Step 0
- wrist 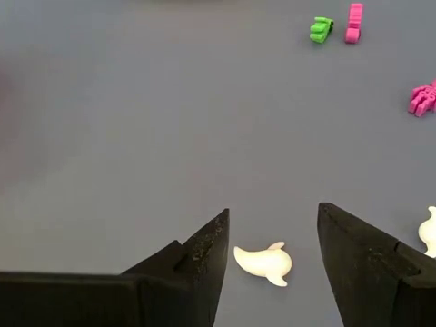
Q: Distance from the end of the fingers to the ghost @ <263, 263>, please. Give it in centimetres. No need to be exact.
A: I estimate 5 cm.
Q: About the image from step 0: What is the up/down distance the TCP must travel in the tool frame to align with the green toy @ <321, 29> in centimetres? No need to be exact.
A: That's 8 cm up, gripper frame.
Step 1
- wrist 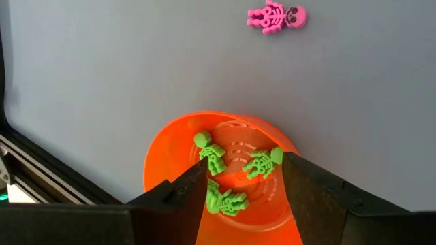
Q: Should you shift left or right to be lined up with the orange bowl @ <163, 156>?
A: It's left for the orange bowl @ <163, 156>.
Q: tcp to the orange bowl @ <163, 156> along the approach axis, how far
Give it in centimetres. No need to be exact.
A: About 5 cm, forward only.
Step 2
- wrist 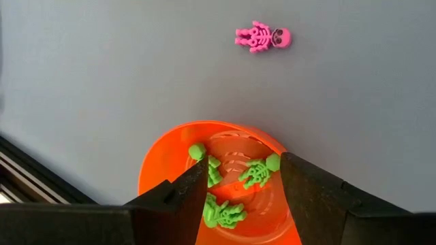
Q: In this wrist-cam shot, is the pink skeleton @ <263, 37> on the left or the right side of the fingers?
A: right
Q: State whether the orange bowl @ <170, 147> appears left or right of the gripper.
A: Left.
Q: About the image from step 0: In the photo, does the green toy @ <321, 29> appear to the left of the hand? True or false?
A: False.
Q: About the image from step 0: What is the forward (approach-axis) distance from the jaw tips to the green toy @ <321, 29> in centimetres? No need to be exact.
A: Close to 18 cm.
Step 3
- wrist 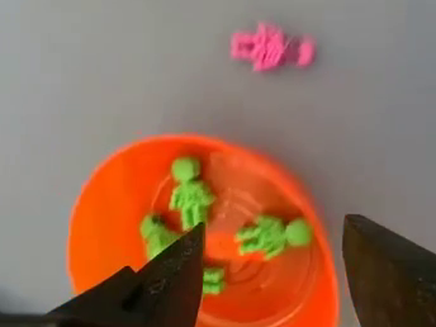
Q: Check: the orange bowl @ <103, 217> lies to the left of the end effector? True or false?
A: True.
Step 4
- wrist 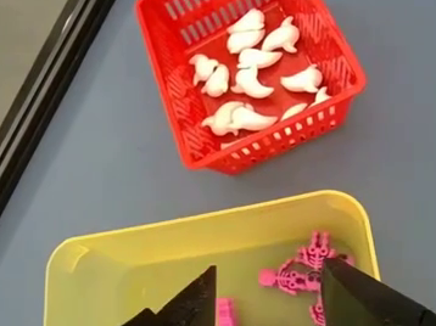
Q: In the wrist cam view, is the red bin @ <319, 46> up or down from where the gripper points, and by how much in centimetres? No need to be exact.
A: I'd say 7 cm up.
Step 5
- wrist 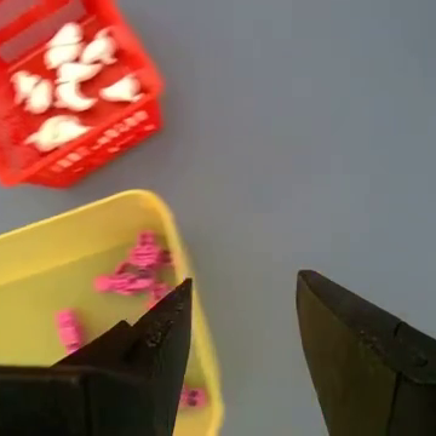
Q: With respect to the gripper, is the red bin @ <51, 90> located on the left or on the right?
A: For the red bin @ <51, 90>, it's left.
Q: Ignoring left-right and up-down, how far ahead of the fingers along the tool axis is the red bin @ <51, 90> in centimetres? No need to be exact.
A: 22 cm ahead.
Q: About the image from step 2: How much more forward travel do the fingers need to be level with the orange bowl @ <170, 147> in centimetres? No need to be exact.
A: About 5 cm.
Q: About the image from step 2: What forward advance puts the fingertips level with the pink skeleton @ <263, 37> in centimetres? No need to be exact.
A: 5 cm.
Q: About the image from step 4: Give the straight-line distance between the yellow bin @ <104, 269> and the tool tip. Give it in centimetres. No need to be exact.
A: Around 18 cm to the yellow bin @ <104, 269>.
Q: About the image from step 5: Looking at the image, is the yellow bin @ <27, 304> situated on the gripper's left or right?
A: Left, judging by the image.
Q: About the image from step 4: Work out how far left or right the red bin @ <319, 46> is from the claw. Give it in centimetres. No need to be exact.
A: Around 5 cm right.
